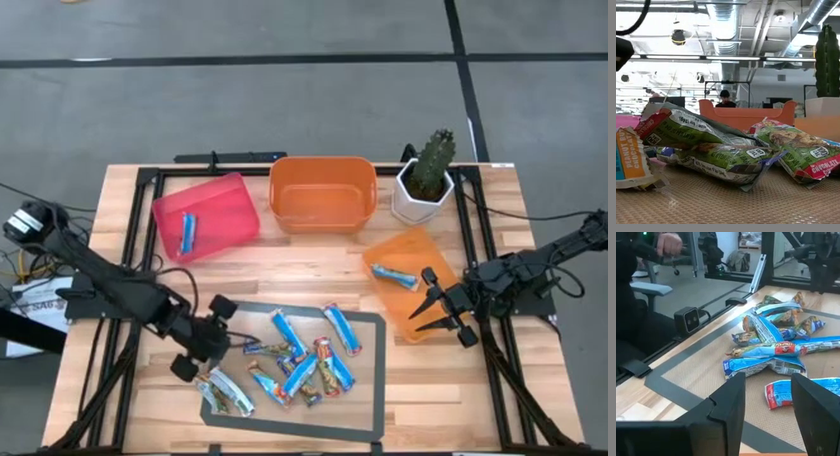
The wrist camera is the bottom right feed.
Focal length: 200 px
Compare the depth of the spot at (799, 244) and the spot at (622, 337). Which is farther? Tell me briefly.
The spot at (799, 244) is further.
So which is further, the spot at (747, 436) or the spot at (711, 296)? Tell me briefly.
It's the spot at (711, 296).
Do you think the spot at (768, 375) or the spot at (730, 390) is closer to the camera? Tell me briefly.
That's the spot at (730, 390).
Say the depth of the spot at (812, 254). Tell me briefly.
It's 42.6 cm away.
How far from the spot at (812, 254) is the spot at (799, 244)? Tell me briefly.
Just about 24.6 cm.
What is the distance between the spot at (747, 436) and the spot at (768, 375), measured point to point? Tell me briefly.
Close to 10.8 cm.
